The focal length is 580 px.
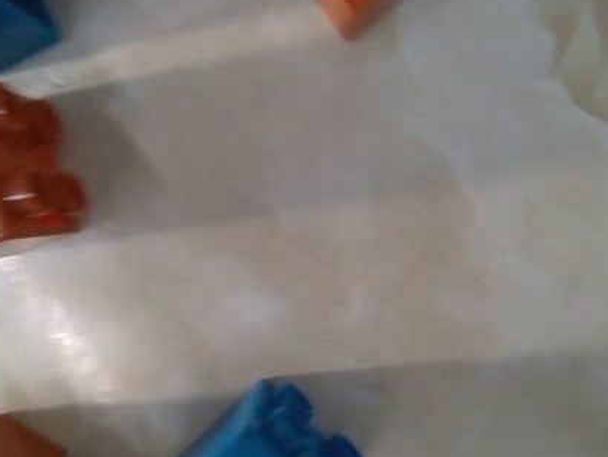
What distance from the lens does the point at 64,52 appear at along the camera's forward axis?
130 mm

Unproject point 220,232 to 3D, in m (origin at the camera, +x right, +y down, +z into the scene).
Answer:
(-0.019, 0.001, 0.130)

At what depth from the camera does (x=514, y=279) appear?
0.422 ft

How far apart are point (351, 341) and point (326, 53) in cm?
6.3

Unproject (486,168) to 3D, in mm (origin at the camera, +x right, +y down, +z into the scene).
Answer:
(39, -13, 128)

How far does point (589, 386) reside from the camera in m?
0.129

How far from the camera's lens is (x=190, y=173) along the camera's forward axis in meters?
0.130

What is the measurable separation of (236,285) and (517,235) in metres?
0.063

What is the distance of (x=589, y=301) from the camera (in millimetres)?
128

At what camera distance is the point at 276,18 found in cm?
12.9

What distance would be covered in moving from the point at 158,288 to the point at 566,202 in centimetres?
9.2

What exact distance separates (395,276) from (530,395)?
1.62 inches

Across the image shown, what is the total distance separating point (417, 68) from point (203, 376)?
83 mm

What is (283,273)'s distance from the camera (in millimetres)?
130

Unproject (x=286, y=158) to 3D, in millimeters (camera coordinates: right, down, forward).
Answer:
(-4, -15, 130)

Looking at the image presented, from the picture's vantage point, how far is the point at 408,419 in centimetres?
13.0

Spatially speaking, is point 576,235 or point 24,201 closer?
point 24,201

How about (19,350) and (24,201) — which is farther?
(19,350)

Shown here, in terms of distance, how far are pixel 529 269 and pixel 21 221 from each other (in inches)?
4.13

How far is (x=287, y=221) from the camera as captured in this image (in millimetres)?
130

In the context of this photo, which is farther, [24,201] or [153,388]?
[153,388]
